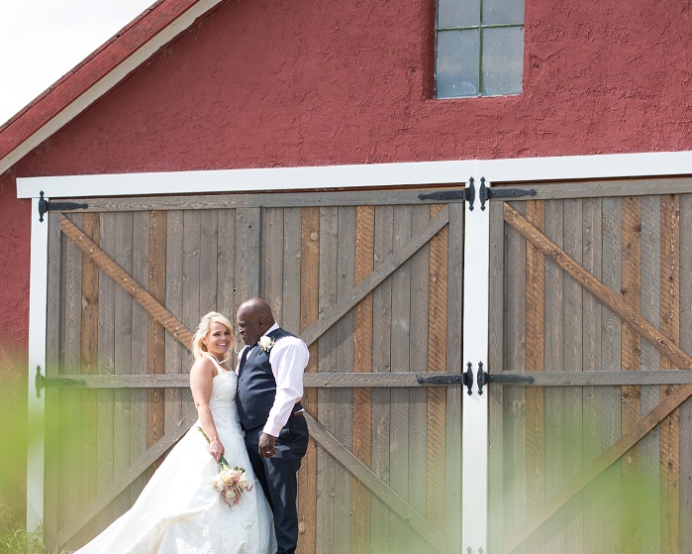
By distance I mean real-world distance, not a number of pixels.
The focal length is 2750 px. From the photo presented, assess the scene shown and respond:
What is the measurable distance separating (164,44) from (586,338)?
370 centimetres

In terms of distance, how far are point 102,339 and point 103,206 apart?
900mm

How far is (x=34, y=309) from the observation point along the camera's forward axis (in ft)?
60.9

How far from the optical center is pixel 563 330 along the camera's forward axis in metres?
16.8

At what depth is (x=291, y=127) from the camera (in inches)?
708

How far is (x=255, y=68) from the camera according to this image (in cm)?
1817

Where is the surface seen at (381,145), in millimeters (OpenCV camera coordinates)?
(229, -846, 17640)

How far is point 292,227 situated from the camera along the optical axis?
17.9 m

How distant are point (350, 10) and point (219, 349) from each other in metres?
2.48

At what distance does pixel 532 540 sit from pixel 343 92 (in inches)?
128

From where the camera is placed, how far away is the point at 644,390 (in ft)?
54.1

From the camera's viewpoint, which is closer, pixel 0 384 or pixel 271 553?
pixel 0 384

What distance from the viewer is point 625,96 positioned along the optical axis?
1677cm

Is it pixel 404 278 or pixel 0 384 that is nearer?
pixel 0 384

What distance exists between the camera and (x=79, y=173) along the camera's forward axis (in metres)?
18.7

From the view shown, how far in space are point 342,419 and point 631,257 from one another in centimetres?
224

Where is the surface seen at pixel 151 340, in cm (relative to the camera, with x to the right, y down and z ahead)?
(-129, 42, 1822)

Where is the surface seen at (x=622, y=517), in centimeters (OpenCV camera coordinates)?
(20, 17, 195)

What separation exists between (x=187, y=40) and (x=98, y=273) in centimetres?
167

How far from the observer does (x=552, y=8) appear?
17.1 m
